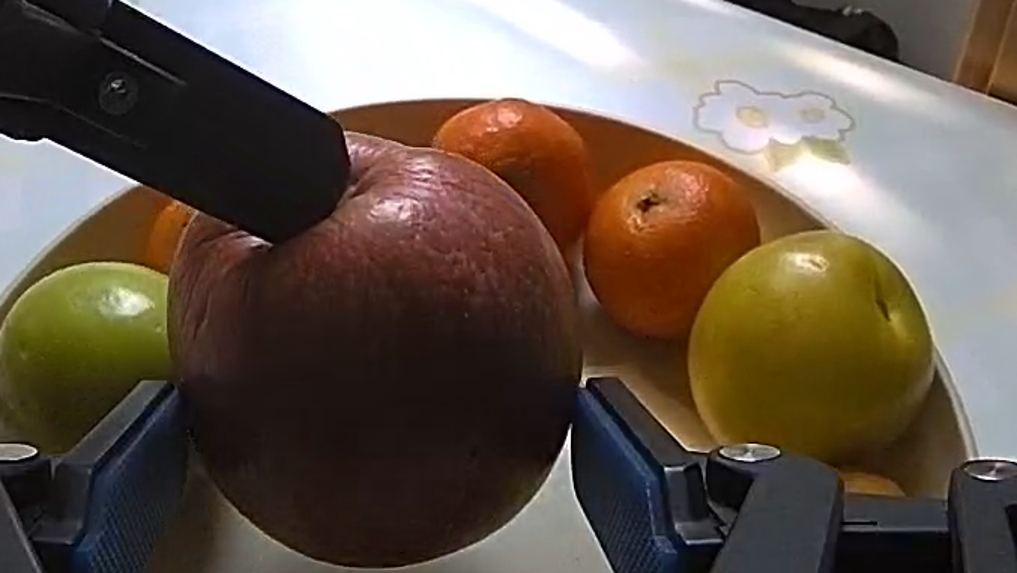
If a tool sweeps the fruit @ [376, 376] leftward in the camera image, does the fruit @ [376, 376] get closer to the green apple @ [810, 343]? no
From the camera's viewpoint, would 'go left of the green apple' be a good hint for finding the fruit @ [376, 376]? yes
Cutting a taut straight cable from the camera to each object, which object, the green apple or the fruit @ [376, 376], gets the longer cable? the green apple
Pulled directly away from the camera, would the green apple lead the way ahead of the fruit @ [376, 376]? yes
